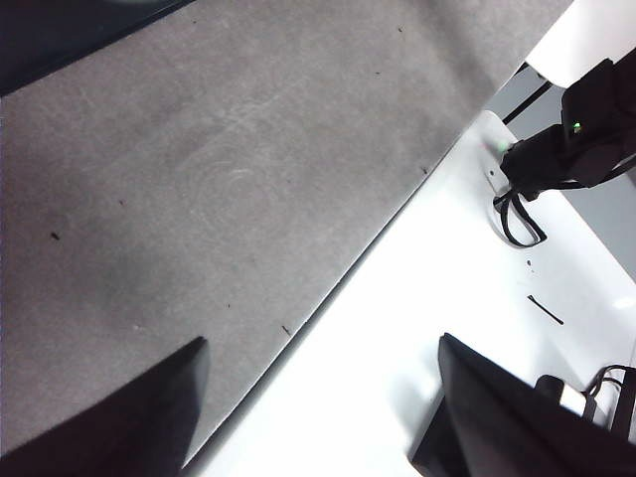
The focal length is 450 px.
The z-distance from the camera to the point at 132,164 is 30.1 cm.
The scene depth at the point at 277,62 is 38.8 cm.
The range from the camera to the point at 444,86 is 49.8 cm.
The distance between the lens and the point at 111,367 is 26.3 cm.
The point at 599,248 sits deeper in the scene than the point at 28,79, by 28.2 cm.
From the lens, the point at 404,314 is about 38.4 cm away.
